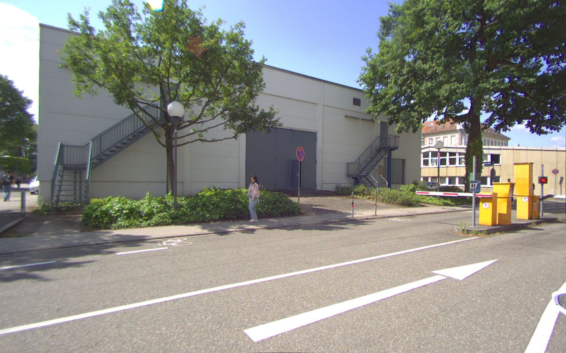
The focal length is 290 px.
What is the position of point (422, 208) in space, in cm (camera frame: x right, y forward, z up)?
(705, 1489, -149)

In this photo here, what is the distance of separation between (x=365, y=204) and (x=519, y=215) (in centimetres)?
632

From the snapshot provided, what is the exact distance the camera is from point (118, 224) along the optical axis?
866 cm

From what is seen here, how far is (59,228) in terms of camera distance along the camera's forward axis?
26.7 ft

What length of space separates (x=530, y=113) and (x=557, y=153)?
511 inches

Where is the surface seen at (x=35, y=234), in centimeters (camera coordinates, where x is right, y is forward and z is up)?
(-644, 748, -138)

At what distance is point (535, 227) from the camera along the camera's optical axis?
9.20 m

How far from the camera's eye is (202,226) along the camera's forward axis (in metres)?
8.92

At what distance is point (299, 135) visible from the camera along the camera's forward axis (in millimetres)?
20912

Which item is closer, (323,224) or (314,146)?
(323,224)

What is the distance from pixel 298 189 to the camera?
1913cm

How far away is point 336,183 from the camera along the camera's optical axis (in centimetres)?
2270

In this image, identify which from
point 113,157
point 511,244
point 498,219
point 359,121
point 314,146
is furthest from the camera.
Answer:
point 359,121

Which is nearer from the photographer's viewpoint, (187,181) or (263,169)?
(187,181)

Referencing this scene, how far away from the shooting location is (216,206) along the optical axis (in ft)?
34.6

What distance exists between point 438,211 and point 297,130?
10575mm

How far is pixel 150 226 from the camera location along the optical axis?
8.78 m

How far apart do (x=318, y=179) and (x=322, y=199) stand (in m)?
6.04

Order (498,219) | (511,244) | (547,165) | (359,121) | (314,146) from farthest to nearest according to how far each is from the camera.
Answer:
(547,165)
(359,121)
(314,146)
(498,219)
(511,244)

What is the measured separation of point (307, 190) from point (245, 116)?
8.34 m

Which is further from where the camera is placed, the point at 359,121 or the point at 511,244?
the point at 359,121

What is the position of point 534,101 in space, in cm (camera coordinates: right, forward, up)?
(1753, 2039, 523)

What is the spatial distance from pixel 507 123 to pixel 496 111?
1.25 metres
